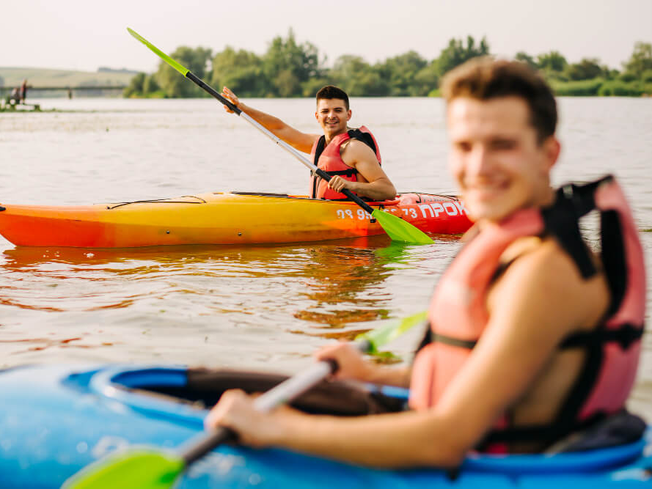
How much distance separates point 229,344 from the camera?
412 centimetres

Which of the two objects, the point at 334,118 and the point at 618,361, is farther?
the point at 334,118

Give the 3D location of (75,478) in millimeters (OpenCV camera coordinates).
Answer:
(-557, 521, 1740)

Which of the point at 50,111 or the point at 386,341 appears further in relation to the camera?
the point at 50,111

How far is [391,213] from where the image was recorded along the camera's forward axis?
7.07 meters

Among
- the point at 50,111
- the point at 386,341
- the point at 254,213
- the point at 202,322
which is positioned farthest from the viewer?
the point at 50,111

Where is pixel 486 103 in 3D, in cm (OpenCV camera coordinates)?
(32, -28, 157)

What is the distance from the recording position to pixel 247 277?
18.7 feet

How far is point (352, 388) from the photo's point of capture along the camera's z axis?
83.6 inches

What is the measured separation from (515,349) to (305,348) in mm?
2644

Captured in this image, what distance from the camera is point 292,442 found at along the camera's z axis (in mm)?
1652

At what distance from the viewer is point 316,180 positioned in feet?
23.9

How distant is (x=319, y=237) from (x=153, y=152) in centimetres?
1233

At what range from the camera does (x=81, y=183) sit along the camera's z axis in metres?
12.2

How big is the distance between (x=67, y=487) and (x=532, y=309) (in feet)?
3.49

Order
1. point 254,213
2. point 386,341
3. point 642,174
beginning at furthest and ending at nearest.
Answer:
point 642,174
point 254,213
point 386,341

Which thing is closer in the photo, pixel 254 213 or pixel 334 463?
pixel 334 463

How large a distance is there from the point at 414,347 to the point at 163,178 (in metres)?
9.68

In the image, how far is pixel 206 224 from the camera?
6.67m

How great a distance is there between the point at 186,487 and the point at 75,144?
1979 cm

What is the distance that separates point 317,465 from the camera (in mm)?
1729

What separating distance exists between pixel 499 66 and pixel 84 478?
3.89 feet

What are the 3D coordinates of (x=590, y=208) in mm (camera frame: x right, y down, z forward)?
(591, -80, 1762)
